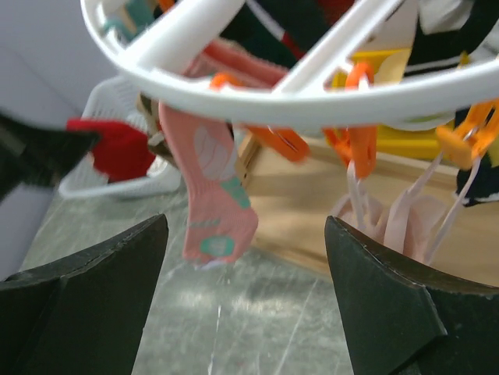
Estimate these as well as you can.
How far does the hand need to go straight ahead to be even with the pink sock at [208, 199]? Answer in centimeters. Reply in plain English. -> Along where the gripper points, the separation between its tips and the pink sock at [208, 199] is 12 centimeters.
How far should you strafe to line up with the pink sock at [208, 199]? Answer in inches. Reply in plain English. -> The side offset from the fingertips to the pink sock at [208, 199] works out to 2 inches to the left.
